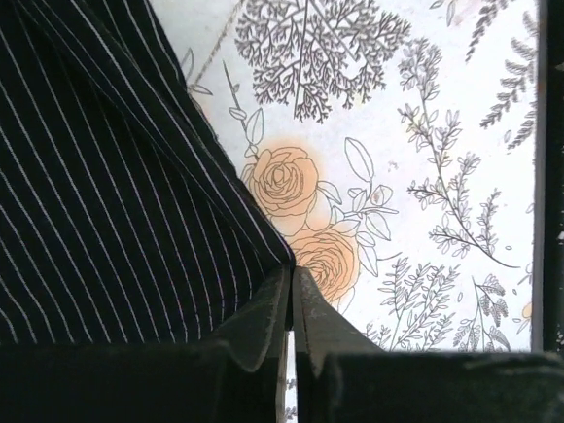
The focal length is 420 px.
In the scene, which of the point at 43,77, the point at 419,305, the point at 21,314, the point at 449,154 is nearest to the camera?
the point at 43,77

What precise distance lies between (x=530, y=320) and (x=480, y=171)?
107mm

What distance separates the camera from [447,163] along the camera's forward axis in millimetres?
171

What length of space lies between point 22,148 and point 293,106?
3.29 inches

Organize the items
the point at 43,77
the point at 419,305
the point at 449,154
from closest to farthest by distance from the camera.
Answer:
the point at 43,77
the point at 449,154
the point at 419,305

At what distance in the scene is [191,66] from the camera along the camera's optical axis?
0.13m

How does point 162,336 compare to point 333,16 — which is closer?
point 333,16

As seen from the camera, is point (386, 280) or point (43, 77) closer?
point (43, 77)

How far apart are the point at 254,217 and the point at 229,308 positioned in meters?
0.04

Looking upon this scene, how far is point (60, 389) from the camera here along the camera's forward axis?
3.2 cm

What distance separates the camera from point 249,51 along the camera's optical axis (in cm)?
13.3

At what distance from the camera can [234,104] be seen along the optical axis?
13.7cm

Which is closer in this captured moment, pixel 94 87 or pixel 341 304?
pixel 94 87

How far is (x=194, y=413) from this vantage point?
0.03 meters

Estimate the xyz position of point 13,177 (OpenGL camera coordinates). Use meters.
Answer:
(-0.080, 0.010, -0.126)

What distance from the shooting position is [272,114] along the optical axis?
0.466ft

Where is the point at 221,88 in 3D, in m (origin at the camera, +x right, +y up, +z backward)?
(-0.019, 0.039, -0.134)

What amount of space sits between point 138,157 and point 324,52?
0.07m

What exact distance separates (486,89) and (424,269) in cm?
8.1

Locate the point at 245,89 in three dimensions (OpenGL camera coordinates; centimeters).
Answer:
(-1.2, 3.9, -13.7)

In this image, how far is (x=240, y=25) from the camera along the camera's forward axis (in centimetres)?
12.9

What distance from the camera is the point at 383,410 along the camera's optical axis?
0.099 feet

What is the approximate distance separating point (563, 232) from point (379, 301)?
0.11 m
